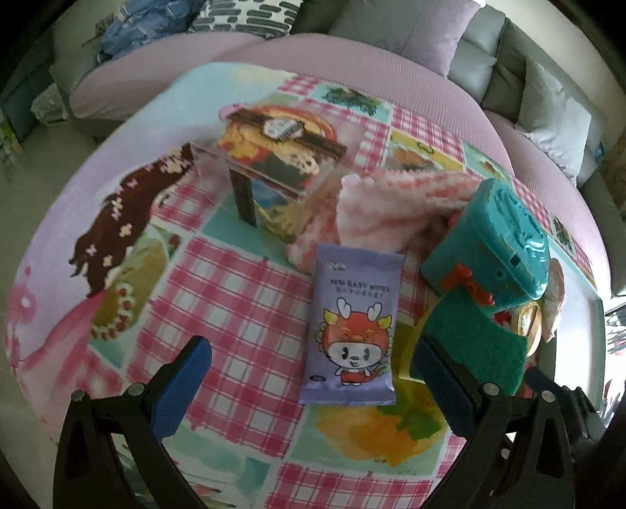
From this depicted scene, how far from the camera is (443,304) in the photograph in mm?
140

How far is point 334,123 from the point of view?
0.248 metres

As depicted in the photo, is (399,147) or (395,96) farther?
(395,96)

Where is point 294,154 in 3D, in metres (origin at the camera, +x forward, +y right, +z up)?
(0.138, -0.011, 0.072)

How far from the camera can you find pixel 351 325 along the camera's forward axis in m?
0.143

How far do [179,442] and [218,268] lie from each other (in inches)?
5.02

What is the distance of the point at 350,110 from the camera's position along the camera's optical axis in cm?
27.0

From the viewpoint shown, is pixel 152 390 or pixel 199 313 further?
pixel 199 313

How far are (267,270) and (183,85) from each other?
1.156 ft

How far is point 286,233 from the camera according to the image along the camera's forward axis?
6.91 inches

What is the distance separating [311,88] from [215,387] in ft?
1.247

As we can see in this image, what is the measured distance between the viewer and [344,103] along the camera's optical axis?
276mm

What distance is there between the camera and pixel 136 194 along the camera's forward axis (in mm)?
170

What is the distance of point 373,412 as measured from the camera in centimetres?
13.8

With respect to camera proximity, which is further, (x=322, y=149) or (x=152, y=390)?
(x=322, y=149)

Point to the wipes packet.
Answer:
[352,329]

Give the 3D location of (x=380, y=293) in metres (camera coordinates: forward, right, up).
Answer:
(0.152, 0.044, -0.016)

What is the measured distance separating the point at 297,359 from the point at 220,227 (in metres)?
0.114
